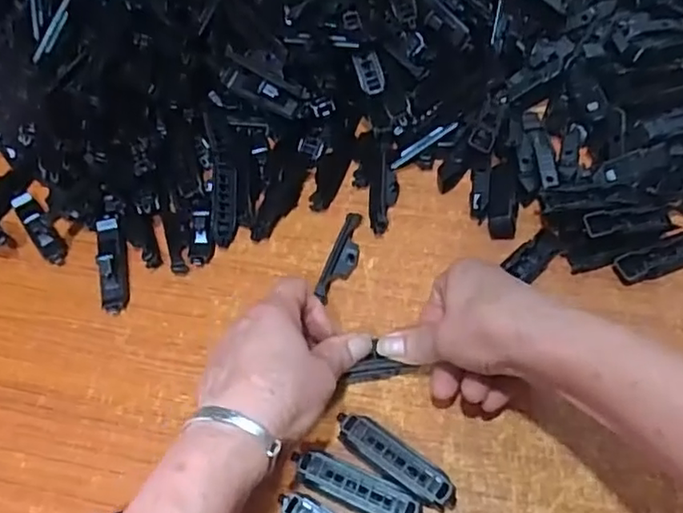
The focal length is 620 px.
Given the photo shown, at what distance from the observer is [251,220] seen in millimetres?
491

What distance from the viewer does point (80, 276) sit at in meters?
0.48

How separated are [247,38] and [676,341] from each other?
0.39 m

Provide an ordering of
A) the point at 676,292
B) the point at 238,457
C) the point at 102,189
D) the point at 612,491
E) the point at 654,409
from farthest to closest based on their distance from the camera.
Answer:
the point at 102,189, the point at 676,292, the point at 612,491, the point at 238,457, the point at 654,409

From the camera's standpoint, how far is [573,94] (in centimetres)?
52.0

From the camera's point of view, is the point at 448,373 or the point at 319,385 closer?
the point at 319,385

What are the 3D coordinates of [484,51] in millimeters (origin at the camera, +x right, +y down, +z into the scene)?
(121, -173, 522)

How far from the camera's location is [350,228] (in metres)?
0.48

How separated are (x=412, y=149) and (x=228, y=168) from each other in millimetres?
151

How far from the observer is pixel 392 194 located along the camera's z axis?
19.48 inches

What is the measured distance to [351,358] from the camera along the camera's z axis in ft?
1.29

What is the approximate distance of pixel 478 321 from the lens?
1.092 feet

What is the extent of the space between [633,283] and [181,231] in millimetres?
338

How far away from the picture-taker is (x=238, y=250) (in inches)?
19.01

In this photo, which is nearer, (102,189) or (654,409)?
(654,409)

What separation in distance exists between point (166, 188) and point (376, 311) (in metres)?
0.20

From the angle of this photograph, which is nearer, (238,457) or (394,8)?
(238,457)

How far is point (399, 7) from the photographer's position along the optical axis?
511 mm

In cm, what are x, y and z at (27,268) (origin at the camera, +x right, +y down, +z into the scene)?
(-24.6, 1.0, 48.4)

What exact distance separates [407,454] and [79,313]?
264 mm

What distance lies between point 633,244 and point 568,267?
0.05 m

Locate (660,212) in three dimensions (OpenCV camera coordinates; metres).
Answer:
(0.235, -0.033, 0.454)

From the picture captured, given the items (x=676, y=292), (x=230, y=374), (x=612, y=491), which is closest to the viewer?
(x=230, y=374)
